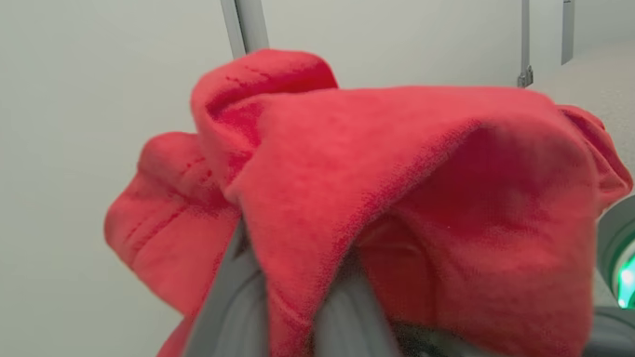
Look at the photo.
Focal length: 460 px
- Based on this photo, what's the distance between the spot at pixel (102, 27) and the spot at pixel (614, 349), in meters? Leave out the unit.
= 0.620
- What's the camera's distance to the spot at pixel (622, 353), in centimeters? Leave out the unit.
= 9.0
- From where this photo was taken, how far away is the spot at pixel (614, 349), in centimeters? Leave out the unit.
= 9.0
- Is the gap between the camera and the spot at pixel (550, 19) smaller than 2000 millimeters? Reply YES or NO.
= YES
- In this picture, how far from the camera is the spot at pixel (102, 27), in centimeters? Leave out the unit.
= 56.1
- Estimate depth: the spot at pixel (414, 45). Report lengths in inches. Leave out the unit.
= 41.8
